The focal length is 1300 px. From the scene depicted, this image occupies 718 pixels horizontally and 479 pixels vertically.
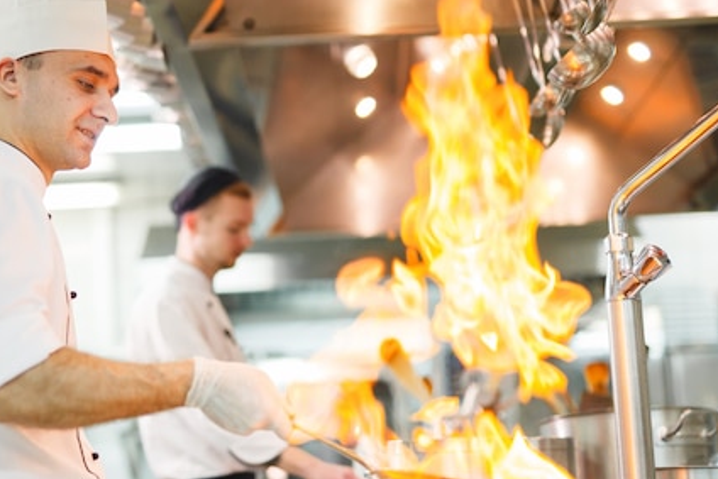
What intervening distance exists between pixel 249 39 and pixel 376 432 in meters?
0.88

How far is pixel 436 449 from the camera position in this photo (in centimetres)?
203

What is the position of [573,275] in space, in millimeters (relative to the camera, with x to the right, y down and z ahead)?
(841, 140, 5160)

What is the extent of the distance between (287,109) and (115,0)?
79 cm

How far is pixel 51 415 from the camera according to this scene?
1.48 metres

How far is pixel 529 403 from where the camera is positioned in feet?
16.6

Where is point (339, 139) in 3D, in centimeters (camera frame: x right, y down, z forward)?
(-6, -30, 388)

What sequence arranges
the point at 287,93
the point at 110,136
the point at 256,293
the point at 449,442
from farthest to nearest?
the point at 110,136
the point at 256,293
the point at 287,93
the point at 449,442

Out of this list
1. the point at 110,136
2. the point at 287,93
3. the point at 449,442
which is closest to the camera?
the point at 449,442

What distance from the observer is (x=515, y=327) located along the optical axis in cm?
271

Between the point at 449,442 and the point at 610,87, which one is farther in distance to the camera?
the point at 610,87

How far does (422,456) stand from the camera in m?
2.31

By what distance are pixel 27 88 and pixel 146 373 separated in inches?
17.5

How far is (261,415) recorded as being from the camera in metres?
1.74

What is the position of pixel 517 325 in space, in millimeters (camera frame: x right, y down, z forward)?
(329, 179, 2724)

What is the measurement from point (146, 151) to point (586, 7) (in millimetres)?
5109

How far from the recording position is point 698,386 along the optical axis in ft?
16.2

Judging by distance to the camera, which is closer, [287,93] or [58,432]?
[58,432]

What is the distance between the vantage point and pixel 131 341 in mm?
3560

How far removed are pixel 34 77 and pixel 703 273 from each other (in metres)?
4.24

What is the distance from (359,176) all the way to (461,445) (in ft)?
7.33

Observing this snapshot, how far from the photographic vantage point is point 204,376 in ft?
5.46

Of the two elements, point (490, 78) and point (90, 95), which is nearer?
point (90, 95)
